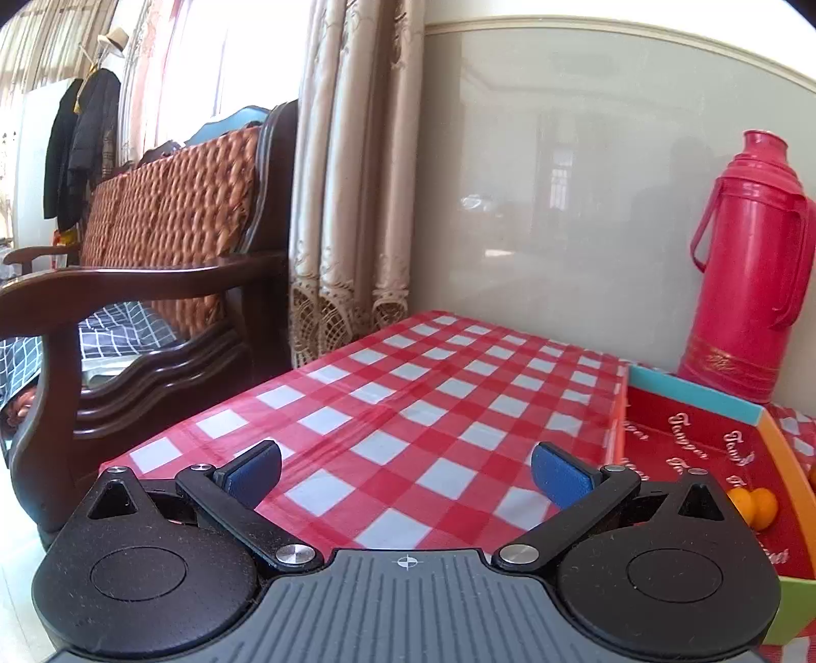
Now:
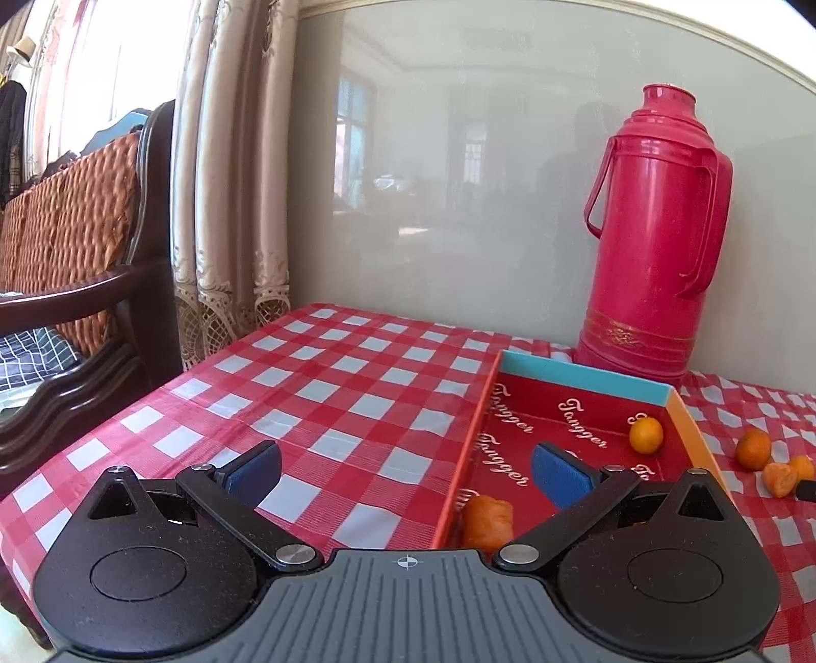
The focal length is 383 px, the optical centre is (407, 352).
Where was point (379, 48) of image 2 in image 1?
[503, 72]
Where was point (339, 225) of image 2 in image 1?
[456, 238]
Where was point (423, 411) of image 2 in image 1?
[554, 414]
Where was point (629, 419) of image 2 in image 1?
[726, 436]
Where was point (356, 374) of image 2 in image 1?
[487, 377]
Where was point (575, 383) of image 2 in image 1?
[683, 398]
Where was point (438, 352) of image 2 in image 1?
[558, 365]
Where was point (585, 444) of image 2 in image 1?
[689, 455]
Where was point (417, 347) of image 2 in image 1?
[538, 358]
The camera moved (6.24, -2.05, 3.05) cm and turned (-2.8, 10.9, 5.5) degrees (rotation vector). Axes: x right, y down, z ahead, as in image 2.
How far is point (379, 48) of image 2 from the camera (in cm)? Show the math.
Match in image 1: (503, 72)
Lens distortion: too large to triangulate
Depth by eye ≈ 45.9 cm
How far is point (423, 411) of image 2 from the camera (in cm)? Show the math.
Match in image 1: (554, 414)
Lens distortion: too large to triangulate
Depth by eye ≈ 32.9 cm
